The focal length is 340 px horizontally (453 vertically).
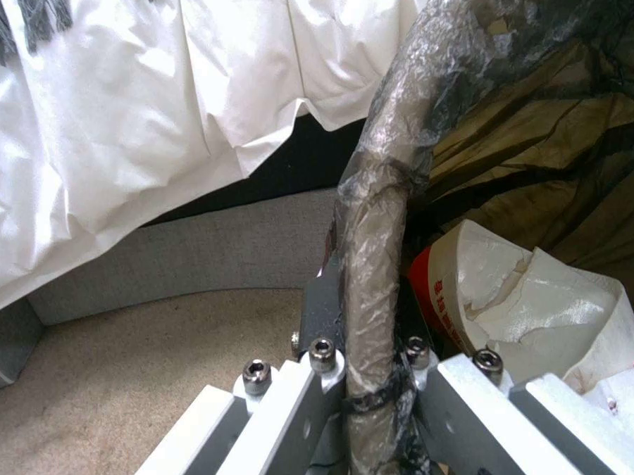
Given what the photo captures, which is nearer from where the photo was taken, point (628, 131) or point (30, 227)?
point (628, 131)

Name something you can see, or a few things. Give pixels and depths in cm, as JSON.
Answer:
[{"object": "red-and-white packet", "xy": [529, 303], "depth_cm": 19.5}]

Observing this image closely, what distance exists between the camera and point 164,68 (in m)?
0.429

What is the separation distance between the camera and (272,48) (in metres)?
0.412

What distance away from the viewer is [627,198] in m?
0.203

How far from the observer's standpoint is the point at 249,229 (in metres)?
0.659

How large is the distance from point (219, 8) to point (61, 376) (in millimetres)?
586

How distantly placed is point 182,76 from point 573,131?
41.0 centimetres

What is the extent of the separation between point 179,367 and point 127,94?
1.159 ft

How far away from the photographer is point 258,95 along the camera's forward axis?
1.372ft

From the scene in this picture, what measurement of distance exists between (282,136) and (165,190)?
0.635 ft

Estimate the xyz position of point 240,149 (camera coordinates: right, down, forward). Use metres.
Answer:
(-0.095, -0.083, 0.434)

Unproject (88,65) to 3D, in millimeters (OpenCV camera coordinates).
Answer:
(-272, -154, 412)

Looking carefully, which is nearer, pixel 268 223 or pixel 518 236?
pixel 518 236

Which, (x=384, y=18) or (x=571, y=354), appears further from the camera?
(x=384, y=18)

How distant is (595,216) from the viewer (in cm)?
21.4

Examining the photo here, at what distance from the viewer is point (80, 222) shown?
0.479m

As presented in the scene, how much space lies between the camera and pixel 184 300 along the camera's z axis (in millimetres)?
730
